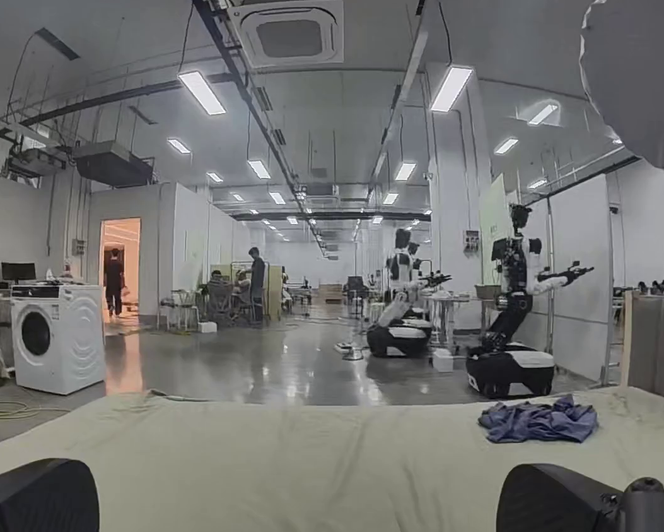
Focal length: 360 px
Prompt: What distance is the surface at (310,233) from the camera at?
Response: 27.9 feet

Prompt: Find the depth of the surface at (582,340).
Response: 9.0 feet

Prompt: What's the depth to the surface at (115,148)?
Response: 18.9 feet

Prompt: I'm trying to tell which is farther from the camera, the surface at (298,138) or the surface at (40,90).
Response: the surface at (298,138)

Prompt: the camera and the surface at (496,96) more than 10 feet apart? Reply YES or NO.
Response: YES

Prompt: What depth does the camera see the surface at (214,222) at?
Response: 26.8 feet

Prompt: If you measured straight from the surface at (214,222) to the surface at (298,138) with a ruler, what would you get?
Response: 10.0 feet

Prompt: Tell me the distance between the surface at (582,340) and the surface at (40,90).
Response: 32.7 feet

